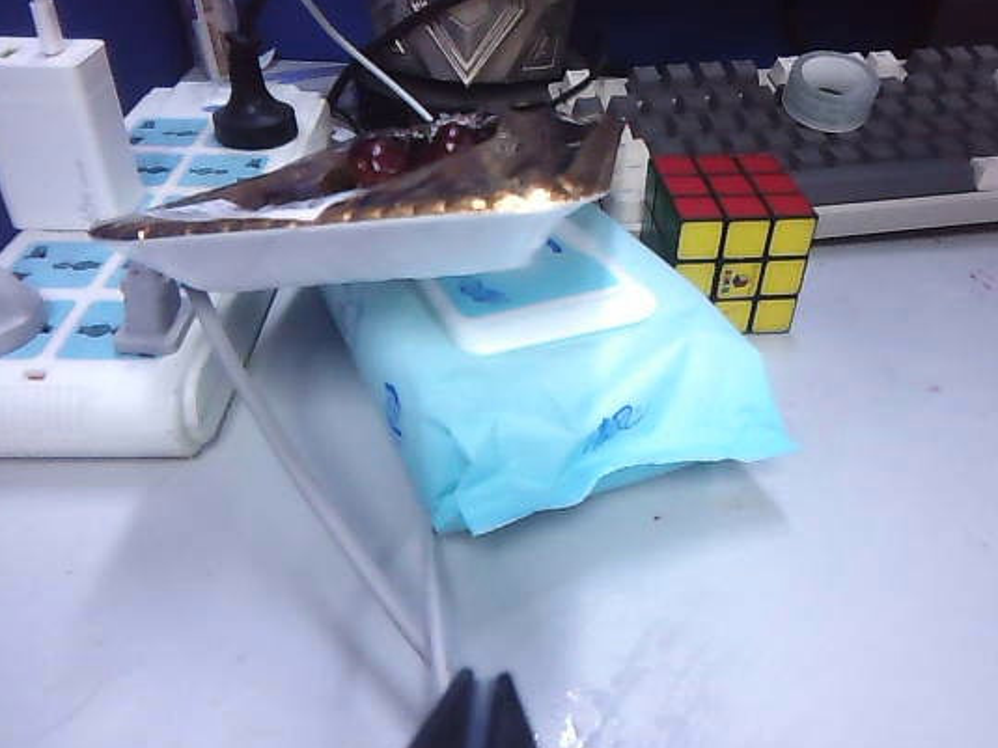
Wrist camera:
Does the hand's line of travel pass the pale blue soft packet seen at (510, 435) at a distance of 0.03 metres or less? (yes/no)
no
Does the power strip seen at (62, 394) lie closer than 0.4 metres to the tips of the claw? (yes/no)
yes
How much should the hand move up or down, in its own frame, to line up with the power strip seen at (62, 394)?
down by 0.068 metres
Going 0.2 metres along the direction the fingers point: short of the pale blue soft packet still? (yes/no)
no
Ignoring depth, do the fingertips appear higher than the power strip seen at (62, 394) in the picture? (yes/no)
no
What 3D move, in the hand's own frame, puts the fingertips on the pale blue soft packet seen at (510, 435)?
left by 0.008 metres, down by 0.059 metres and forward by 0.130 metres
